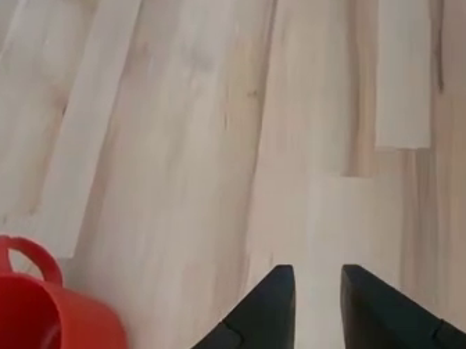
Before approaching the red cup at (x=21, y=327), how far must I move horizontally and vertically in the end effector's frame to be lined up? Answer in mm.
left by 187, down by 129
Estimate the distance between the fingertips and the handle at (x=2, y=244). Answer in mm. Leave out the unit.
253
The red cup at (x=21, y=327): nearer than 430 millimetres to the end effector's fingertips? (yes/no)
yes
